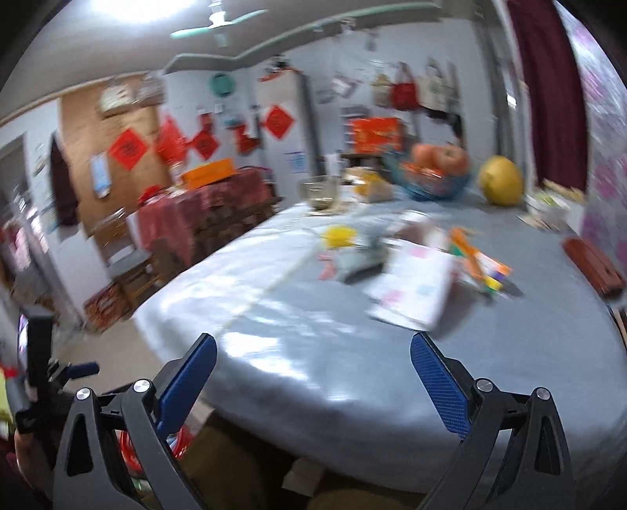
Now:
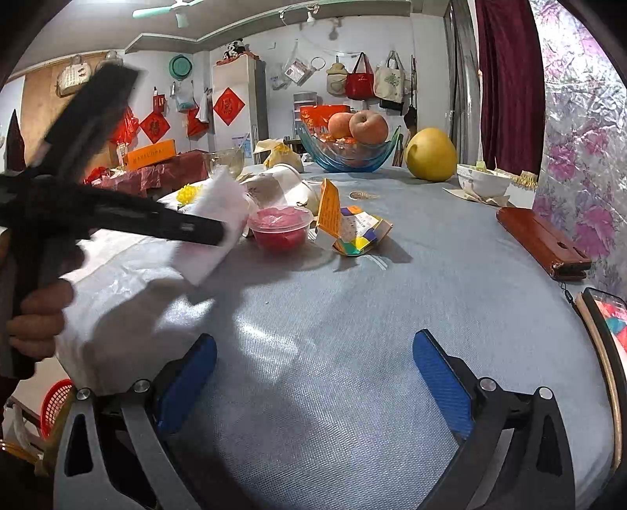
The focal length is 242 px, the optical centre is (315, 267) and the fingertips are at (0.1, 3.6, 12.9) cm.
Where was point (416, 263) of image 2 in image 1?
[527, 296]
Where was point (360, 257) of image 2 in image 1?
[493, 294]
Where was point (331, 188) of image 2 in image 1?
[459, 234]
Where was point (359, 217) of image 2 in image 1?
[477, 257]
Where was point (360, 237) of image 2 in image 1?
[487, 276]
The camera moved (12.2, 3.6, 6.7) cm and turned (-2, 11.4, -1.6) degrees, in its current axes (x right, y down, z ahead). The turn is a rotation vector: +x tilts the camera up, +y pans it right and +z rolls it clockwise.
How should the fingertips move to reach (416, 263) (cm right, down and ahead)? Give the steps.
In image 1: (527, 296)
Lens distortion: too large to triangulate
Estimated depth ≈ 18.1 cm
Right of the camera ≈ 8.0 cm
Down from the camera ≈ -0.3 cm
From the fingertips = (right, down, depth) - fingertips = (8.0, -0.3, 18.1) - (0.1, 3.6, 12.9) = (7.9, -3.9, 5.2) cm
Between the fingers? no
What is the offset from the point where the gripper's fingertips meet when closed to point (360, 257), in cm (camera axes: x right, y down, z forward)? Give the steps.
In image 1: (493, 294)
Lens distortion: too large to triangulate
Estimated depth ≈ 19.2 cm
Right of the camera = (x - centre x) * depth / focal length = (360 - 315) * 19.2 / 242 = 3.6 cm
Down from the camera = (y - centre y) * depth / focal length = (257 - 267) * 19.2 / 242 = -0.8 cm
From the fingertips = (right, down, depth) - fingertips = (3.6, -0.8, 19.2) - (0.1, 3.6, 12.9) = (3.5, -4.4, 6.3) cm
Between the fingers? no
